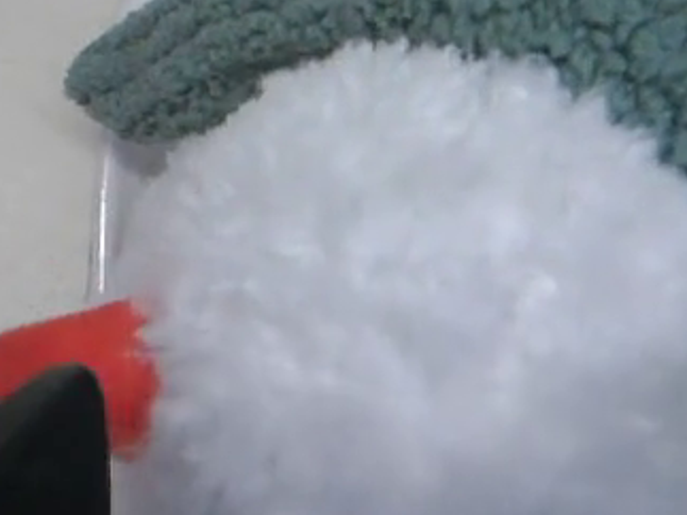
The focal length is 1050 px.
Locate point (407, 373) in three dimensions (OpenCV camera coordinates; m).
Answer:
(0.008, 0.015, 0.134)

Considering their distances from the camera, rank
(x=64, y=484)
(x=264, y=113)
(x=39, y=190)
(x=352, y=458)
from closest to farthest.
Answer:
(x=64, y=484) < (x=352, y=458) < (x=264, y=113) < (x=39, y=190)

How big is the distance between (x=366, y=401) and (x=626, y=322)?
0.036 meters

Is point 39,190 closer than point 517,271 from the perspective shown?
No

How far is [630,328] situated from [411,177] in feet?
0.117

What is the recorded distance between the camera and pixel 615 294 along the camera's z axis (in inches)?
5.50

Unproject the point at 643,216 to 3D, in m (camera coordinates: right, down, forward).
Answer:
(0.042, -0.006, 0.146)

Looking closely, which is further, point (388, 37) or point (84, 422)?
point (388, 37)

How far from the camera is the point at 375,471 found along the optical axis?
0.434 ft

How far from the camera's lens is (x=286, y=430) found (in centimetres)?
13.4

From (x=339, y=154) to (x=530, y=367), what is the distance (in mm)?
40

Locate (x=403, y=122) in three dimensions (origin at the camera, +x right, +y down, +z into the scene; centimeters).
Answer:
(0.9, -2.0, 15.1)

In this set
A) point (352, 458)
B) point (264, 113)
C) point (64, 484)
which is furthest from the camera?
point (264, 113)

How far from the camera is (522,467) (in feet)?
0.437

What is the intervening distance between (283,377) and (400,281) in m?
0.019

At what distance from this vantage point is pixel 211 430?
13.5 centimetres

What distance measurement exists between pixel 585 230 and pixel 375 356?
0.112ft

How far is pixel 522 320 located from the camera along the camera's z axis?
136 mm

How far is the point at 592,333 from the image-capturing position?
0.137 m

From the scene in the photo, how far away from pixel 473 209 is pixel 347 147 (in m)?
0.021

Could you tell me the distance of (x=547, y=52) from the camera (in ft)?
0.515

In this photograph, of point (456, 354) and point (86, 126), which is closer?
point (456, 354)

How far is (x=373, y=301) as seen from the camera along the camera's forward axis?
0.137m
